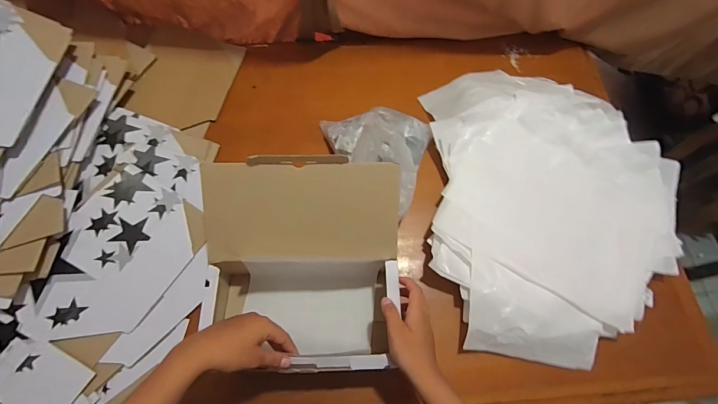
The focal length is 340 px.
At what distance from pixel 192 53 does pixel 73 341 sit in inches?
23.71

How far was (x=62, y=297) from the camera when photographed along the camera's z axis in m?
0.533

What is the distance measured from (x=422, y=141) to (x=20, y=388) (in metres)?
0.742

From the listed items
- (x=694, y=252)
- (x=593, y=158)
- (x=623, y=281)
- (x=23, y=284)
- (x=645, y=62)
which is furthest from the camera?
(x=694, y=252)

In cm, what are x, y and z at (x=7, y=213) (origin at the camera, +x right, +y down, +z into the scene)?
(-52.7, 1.7, 51.7)

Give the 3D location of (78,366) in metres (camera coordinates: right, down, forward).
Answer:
(-0.421, 0.247, 0.516)

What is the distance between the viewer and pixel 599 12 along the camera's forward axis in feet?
2.319

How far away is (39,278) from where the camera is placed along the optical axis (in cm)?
51.1

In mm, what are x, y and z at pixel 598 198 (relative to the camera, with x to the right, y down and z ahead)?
(439, -7, 630)

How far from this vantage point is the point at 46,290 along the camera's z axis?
0.528 metres

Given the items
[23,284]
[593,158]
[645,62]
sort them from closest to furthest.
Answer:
[23,284], [593,158], [645,62]

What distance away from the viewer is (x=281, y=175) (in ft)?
1.564

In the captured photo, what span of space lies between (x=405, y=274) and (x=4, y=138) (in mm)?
663

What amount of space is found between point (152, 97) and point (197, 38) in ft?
0.651

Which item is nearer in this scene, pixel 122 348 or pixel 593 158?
pixel 122 348

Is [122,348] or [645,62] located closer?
[122,348]

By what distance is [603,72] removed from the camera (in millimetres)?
1609

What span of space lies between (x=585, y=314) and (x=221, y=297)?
1.938 feet

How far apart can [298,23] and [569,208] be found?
2.210 feet

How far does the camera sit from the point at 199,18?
75.4cm

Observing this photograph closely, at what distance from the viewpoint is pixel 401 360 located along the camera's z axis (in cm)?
42.4

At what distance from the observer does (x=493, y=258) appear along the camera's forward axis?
575 mm

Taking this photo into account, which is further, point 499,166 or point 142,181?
point 499,166
